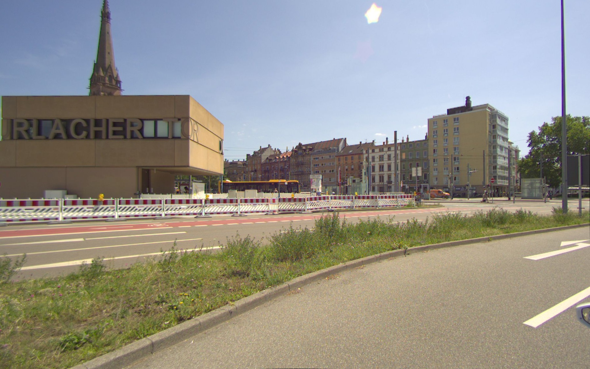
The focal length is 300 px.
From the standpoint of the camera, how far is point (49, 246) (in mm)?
7830

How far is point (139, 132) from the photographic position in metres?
20.7

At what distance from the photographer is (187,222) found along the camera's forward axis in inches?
516

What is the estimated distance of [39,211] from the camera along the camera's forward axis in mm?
18237

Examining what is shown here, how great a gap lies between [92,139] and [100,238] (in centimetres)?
1488

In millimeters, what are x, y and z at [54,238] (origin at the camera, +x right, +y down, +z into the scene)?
(-7108, 1445, 8856)

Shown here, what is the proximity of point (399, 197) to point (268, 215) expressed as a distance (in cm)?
1485

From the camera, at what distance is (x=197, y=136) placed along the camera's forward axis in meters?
22.4

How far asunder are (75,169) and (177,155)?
7.00m

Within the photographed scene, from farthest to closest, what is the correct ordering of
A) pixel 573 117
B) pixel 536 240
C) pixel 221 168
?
pixel 573 117 > pixel 221 168 > pixel 536 240

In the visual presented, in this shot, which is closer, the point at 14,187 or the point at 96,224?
the point at 96,224

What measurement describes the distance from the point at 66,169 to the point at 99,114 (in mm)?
4227

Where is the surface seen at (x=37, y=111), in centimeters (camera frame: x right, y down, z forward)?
(-1766, -492, 2053)

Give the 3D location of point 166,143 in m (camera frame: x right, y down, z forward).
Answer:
(-8.82, -2.81, 20.43)

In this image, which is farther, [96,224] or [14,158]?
[14,158]

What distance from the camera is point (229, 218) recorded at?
15122 mm

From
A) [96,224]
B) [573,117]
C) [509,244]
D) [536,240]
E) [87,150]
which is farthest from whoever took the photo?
[573,117]

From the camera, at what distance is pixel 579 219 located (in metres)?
13.2

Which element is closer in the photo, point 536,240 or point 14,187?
point 536,240

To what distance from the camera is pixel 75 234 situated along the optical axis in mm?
9413

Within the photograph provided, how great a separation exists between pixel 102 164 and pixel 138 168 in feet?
7.50

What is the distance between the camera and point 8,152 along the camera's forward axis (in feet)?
67.4

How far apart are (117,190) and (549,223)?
23.5 metres
